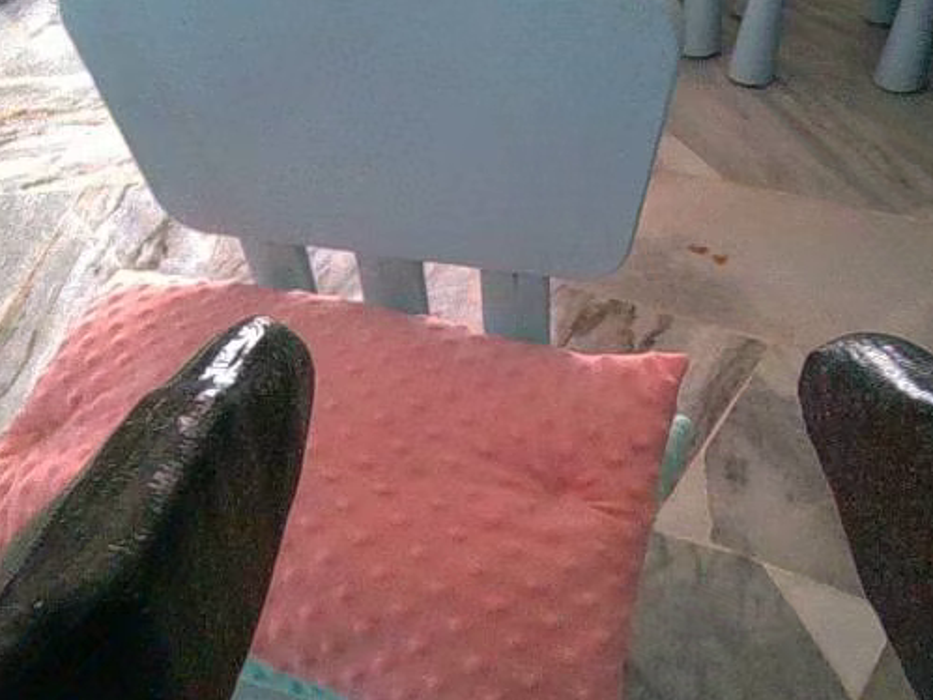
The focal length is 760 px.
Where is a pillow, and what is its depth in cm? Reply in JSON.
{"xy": [442, 502], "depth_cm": 38.6}
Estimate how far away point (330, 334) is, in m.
0.469
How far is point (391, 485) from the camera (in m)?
0.391
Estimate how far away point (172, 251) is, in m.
1.243
